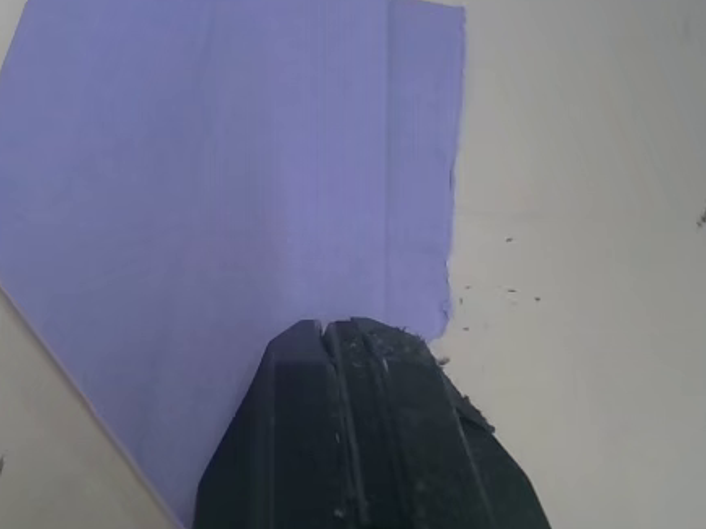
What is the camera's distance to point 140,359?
0.307 ft

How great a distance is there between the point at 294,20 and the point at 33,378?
8.2 cm

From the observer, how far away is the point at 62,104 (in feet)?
0.365

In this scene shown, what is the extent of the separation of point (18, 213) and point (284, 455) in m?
0.070

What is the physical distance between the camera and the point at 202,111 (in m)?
0.113

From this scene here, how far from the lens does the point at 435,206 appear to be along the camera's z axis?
0.375ft

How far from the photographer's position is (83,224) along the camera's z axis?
0.329 feet

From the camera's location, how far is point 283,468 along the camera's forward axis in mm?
60

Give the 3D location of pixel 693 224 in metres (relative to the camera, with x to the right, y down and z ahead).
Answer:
(0.067, -0.008, 0.133)

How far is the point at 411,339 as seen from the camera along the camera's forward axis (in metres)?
0.079

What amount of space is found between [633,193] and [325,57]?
0.219ft

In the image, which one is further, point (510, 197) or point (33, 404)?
point (510, 197)

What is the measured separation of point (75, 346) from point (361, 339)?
0.047 m

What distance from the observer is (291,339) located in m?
0.078

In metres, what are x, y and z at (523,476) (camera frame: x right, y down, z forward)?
(0.017, 0.021, 0.065)

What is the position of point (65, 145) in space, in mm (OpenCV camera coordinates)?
(-50, -21, 107)

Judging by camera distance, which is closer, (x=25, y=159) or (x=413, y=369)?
(x=413, y=369)

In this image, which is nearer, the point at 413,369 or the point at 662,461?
the point at 413,369

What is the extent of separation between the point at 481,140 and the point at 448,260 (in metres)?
0.030

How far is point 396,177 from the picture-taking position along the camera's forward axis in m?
0.115

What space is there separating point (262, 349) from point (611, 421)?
0.197ft
